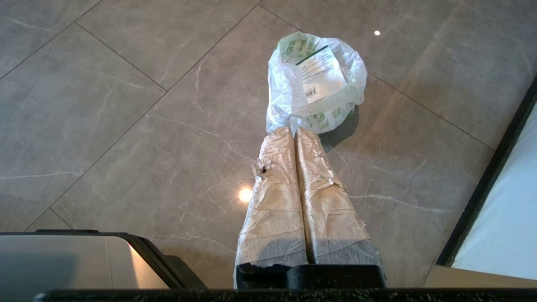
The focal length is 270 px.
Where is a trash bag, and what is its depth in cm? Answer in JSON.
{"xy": [317, 74], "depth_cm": 64.4}
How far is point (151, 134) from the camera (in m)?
0.73
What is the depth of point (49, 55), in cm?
81.6
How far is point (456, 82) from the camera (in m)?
0.80
